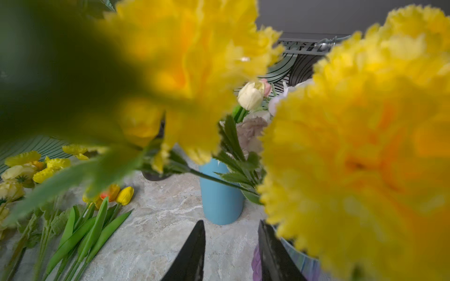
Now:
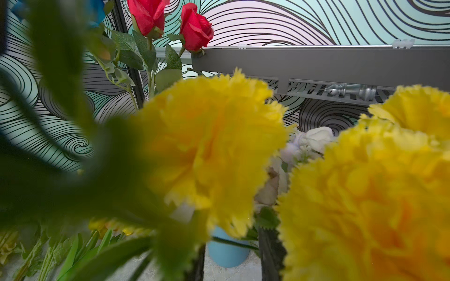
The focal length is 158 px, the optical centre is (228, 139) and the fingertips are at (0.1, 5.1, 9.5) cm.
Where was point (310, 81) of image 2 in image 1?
[300, 39]
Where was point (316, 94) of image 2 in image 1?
[305, 50]
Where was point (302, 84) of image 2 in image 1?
[293, 43]
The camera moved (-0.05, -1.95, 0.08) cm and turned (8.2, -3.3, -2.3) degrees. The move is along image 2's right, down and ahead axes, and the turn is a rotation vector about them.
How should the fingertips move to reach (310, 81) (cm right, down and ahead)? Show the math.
Match in image 1: (300, 39)
Lens distortion: small, but non-square pixels can throw off triangulation
Depth ≈ 22.6 cm
Right of the camera ≈ 11.6 cm
Down from the camera ≈ -7.7 cm
Offset = (right, down, depth) − fingertips = (11.6, -7.7, 22.6) − (0.1, 5.1, 9.5) = (11.5, -12.8, 13.1) cm
Between the fingers? no
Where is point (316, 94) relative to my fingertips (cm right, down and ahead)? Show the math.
Match in image 1: (305, 50)
Lens distortion: small, but non-square pixels can throw off triangulation
Depth ≈ 23.4 cm
Right of the camera ≈ 12.9 cm
Down from the camera ≈ -6.2 cm
Offset = (right, down, depth) − fingertips = (12.9, -6.2, 23.4) − (0.1, 5.1, 9.5) = (12.8, -11.3, 13.9) cm
Between the fingers? no
